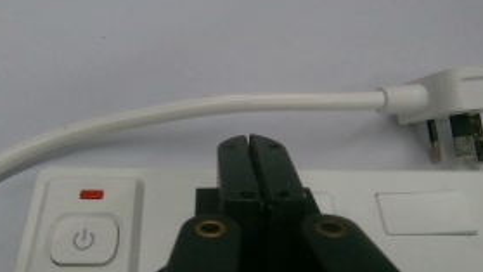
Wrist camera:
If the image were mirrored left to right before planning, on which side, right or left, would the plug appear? left
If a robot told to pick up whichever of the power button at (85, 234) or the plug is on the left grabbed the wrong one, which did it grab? the plug
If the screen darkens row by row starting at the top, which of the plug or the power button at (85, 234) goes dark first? the plug
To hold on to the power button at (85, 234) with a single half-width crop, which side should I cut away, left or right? right
